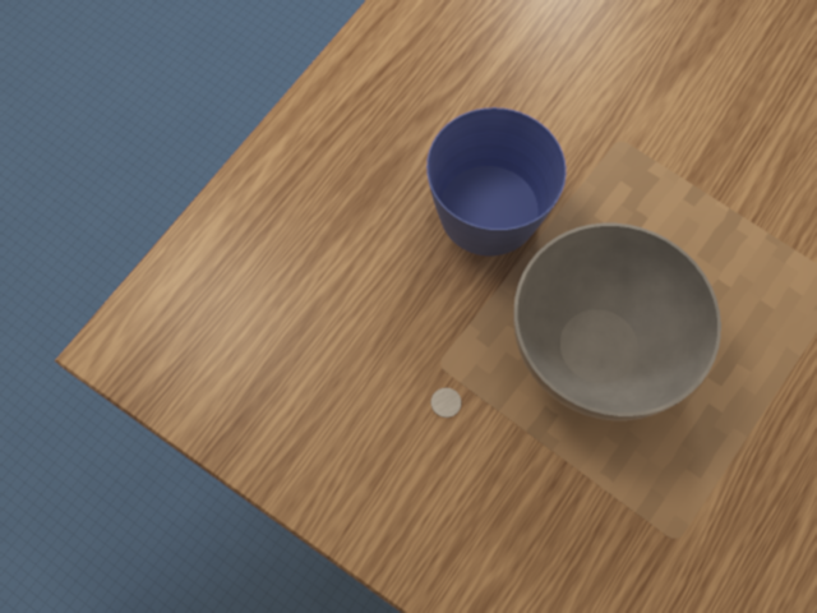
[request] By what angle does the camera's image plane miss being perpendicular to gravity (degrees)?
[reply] About 21°
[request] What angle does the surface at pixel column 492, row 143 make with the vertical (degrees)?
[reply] About 10°
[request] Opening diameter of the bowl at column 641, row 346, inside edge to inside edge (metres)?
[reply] About 0.154 m
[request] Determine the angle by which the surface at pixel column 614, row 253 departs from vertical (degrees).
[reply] About 27°
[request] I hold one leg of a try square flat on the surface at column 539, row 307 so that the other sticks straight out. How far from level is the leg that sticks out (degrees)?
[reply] About 42°
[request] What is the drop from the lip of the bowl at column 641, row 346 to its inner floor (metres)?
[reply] About 0.073 m
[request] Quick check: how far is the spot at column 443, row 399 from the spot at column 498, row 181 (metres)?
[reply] About 0.209 m
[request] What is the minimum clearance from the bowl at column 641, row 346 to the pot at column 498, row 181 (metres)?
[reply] About 0.020 m
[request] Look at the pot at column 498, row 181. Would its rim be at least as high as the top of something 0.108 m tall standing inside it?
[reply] No
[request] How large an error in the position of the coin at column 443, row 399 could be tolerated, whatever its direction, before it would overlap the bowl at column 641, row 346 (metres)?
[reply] About 0.066 m
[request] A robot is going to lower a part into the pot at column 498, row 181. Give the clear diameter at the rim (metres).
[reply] About 0.112 m
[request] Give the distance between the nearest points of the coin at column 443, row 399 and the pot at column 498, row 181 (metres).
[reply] About 0.123 m
